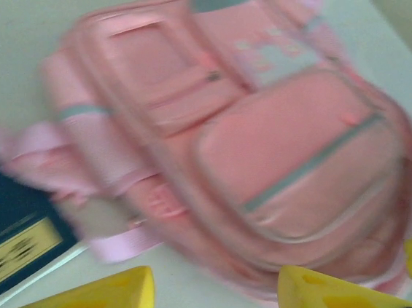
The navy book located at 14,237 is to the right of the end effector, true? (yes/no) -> No
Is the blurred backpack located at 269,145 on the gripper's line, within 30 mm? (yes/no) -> No
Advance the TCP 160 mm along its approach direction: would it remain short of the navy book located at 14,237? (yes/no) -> No
